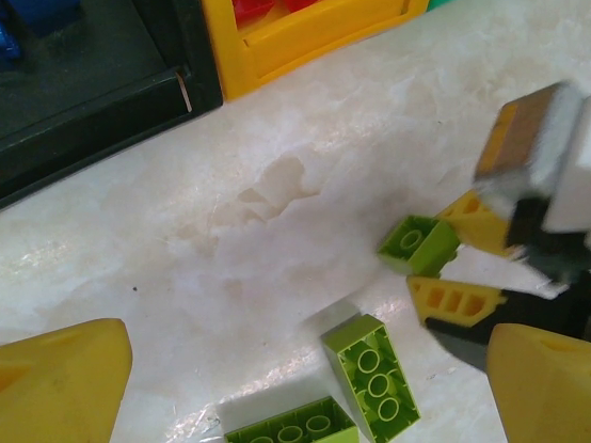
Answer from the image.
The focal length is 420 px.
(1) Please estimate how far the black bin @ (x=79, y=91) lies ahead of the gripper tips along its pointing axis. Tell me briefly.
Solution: 12.0 cm.
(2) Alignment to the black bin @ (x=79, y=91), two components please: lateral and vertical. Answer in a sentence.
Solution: It needs 10.5 cm left and 2.9 cm up.
